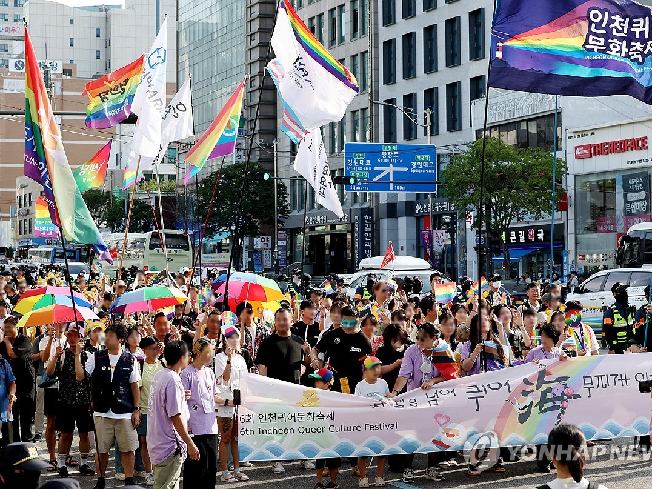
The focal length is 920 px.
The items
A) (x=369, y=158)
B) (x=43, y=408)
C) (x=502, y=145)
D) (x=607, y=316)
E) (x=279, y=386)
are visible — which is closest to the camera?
(x=279, y=386)

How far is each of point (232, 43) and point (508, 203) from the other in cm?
4466

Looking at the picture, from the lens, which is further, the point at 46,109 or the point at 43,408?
the point at 43,408

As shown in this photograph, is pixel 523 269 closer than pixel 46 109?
No

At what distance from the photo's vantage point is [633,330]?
13323mm

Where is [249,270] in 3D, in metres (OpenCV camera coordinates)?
(-4.66, 1.58, 55.93)

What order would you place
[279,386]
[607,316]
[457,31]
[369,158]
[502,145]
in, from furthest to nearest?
[457,31]
[502,145]
[369,158]
[607,316]
[279,386]

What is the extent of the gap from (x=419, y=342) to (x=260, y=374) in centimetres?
167

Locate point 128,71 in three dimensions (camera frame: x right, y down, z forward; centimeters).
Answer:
(-400, -350, 1867)

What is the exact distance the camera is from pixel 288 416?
343 inches

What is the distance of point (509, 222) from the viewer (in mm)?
40818

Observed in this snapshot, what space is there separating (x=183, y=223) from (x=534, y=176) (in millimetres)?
41169

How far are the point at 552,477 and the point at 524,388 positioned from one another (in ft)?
2.88

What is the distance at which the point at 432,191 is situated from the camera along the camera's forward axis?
32.2 meters

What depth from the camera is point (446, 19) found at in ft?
166

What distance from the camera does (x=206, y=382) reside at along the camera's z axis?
784 centimetres

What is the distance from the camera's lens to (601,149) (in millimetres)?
40664

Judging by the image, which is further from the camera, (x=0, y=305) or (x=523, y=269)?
(x=523, y=269)

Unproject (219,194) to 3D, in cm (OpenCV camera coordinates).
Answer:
(-711, -334, 6118)

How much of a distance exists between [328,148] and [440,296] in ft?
147

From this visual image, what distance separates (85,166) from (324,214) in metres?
40.8

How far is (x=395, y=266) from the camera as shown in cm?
2619

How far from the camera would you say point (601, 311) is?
21.7 metres
